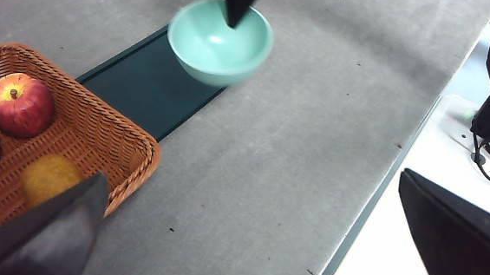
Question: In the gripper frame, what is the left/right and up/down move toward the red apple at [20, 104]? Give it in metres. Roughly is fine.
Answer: 0.27 left, then 0.11 down

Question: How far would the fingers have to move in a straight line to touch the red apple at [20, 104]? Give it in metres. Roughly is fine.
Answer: 0.42

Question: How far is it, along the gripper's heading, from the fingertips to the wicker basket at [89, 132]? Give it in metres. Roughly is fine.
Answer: 0.33

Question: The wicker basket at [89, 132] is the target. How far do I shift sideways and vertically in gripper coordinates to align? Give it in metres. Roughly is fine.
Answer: 0.21 left, then 0.15 down

